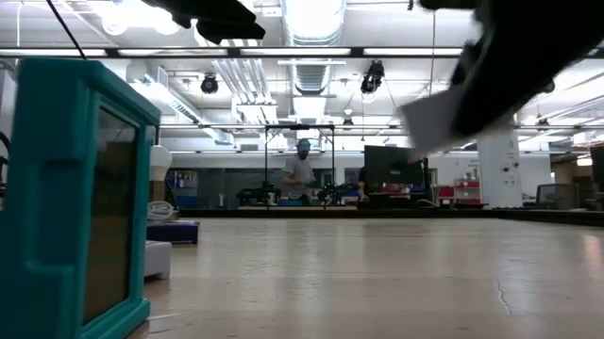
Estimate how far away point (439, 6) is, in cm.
23.0
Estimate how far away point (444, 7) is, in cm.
22.9
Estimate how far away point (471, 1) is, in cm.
21.9
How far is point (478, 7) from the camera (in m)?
0.221
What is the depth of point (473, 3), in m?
0.220
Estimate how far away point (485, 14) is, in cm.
17.7
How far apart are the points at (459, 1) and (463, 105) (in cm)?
9.7
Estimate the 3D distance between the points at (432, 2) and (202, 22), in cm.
27.9
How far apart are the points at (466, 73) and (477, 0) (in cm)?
7.4
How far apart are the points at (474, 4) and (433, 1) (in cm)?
2.8
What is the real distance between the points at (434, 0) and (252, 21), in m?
0.178
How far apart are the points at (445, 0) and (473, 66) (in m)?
0.056
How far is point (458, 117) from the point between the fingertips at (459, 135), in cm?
1.3
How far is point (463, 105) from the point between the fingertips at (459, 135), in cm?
1.9
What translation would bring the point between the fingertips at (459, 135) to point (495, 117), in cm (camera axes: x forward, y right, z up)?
-1.5, 1.3, 0.8
